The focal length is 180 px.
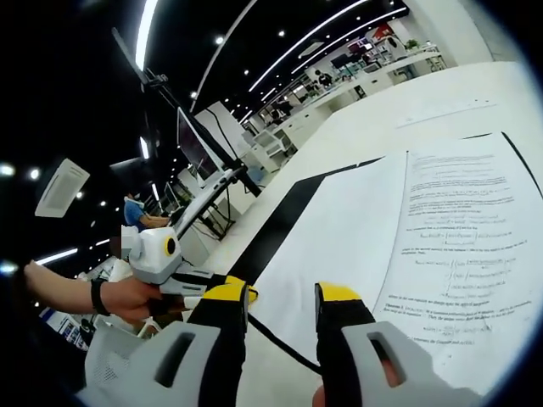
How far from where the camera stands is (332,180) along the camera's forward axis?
34.0cm

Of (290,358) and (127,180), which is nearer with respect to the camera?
(290,358)

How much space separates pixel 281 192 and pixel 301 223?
19.5 centimetres

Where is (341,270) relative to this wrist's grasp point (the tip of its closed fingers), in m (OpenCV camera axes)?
(0.061, 0.003, 0.043)

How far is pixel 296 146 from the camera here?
2806mm

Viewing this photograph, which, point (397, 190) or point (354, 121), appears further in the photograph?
point (354, 121)

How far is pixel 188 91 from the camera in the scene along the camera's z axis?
9.962 ft

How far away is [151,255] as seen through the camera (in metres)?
0.180

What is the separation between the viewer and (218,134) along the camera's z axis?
4139 millimetres

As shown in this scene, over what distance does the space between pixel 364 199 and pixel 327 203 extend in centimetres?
7.2

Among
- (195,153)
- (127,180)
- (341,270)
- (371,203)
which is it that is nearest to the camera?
(341,270)

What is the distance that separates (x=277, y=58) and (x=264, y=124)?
7.042ft

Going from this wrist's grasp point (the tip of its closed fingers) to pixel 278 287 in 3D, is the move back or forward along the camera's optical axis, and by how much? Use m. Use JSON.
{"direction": "forward", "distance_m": 0.089}

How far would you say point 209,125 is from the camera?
4089mm

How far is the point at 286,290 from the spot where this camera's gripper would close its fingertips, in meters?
0.084

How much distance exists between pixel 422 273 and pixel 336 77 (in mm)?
5900

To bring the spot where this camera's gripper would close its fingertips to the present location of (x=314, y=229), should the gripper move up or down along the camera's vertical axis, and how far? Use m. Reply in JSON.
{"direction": "up", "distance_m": 0.030}

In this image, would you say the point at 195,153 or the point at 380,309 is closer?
the point at 380,309

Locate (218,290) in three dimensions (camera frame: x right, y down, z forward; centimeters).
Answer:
(-3.5, 4.9, 9.3)

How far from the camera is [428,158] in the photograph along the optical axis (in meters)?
0.175

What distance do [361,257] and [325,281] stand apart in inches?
1.78

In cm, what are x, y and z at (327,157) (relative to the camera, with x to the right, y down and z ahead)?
(13.1, -13.5, 45.7)

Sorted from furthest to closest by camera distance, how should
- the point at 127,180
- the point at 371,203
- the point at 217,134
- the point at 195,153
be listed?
the point at 217,134
the point at 127,180
the point at 195,153
the point at 371,203

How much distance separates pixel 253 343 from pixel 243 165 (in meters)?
0.583

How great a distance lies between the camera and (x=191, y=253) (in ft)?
5.022

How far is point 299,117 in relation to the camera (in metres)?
2.478

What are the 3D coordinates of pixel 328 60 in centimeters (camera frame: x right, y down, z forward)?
(168.3, -489.6, 430.2)
